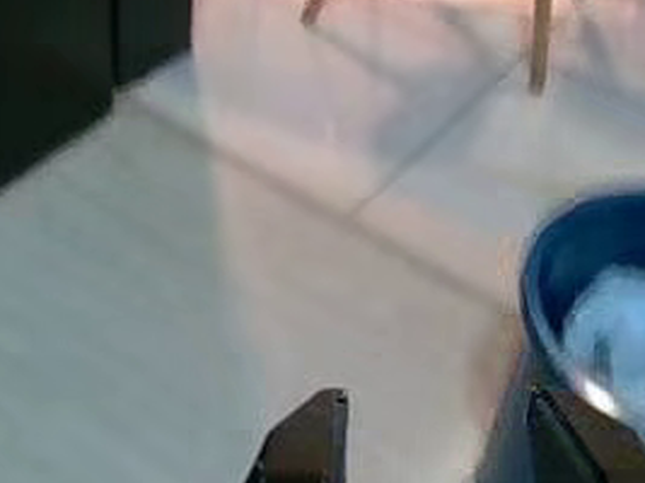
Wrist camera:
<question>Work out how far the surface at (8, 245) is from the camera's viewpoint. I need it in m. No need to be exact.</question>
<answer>Roughly 1.04 metres from the viewpoint.</answer>
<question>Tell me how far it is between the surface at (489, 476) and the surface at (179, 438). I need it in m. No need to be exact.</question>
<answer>Approximately 0.28 metres.</answer>
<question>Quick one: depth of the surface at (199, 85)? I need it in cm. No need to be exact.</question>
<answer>129 centimetres from the camera.</answer>
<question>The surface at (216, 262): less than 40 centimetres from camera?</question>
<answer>No</answer>
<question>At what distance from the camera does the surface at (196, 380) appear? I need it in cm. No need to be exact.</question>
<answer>I'd say 94 centimetres.</answer>
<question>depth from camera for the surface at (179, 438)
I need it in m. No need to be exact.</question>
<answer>I'd estimate 0.89 metres.</answer>
